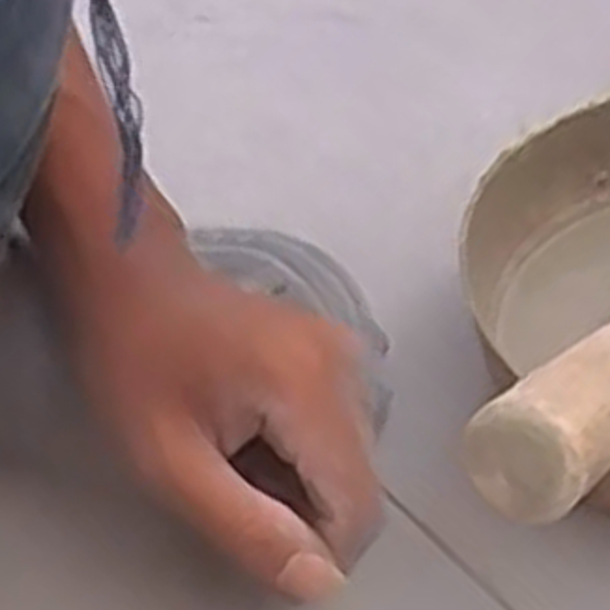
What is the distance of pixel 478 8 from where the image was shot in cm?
68.5

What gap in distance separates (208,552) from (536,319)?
0.155 meters

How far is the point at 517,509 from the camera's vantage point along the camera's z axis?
338mm

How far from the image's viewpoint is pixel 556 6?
67.9 cm

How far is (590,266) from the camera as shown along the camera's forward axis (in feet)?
1.750

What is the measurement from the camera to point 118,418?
0.424m

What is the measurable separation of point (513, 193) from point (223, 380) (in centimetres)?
16.4

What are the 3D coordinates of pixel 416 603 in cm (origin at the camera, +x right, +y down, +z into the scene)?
(3.7, 9.9, 45.8)

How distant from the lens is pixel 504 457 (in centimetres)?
33.8

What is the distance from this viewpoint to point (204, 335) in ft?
1.374

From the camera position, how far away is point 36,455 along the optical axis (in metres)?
0.495

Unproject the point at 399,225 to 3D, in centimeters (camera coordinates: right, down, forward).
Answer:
(4.0, -3.3, 57.8)

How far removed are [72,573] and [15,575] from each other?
0.75 inches

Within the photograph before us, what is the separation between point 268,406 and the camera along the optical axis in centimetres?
40.7

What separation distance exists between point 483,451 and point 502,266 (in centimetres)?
19.9

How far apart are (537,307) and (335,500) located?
0.521 ft

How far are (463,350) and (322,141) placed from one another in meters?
0.131

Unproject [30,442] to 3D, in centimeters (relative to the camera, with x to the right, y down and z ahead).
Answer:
(-9.5, 4.8, 49.6)
